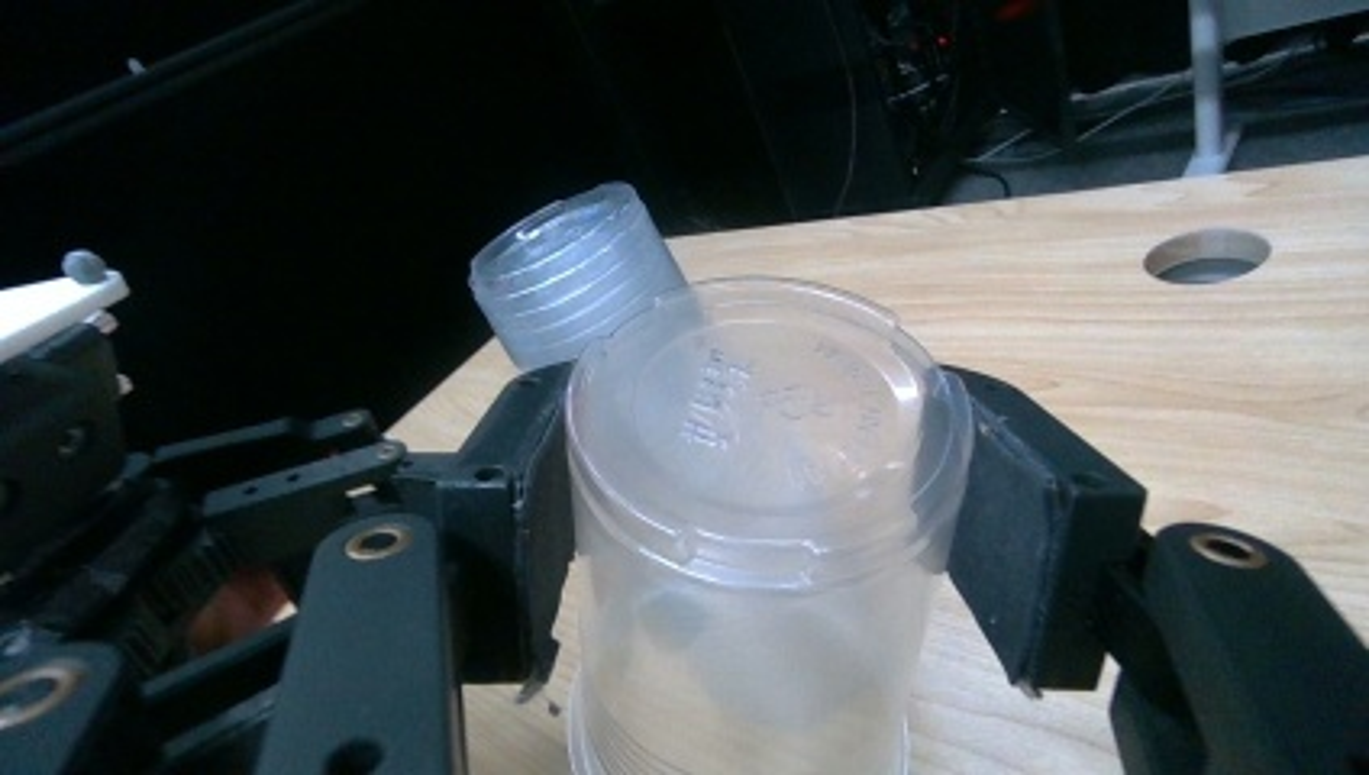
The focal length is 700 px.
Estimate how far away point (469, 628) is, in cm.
7.6
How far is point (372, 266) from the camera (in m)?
1.15
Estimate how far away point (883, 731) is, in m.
0.10
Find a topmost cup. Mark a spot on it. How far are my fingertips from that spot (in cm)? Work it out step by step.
Where the fingertips would meet: pixel (738, 427), depth ≈ 11.2 cm
Topmost cup: pixel (576, 266), depth ≈ 16.4 cm
Ahead = object depth − fingertip depth = 16.4 − 11.2 = 5.2 cm
Right of the fingertips ≈ -3.4 cm
Down from the fingertips ≈ -3.5 cm
Total distance = √(ahead² + right² + down²) = √(5.2² + (-3.4)² + (-3.5)²) = 7.1 cm
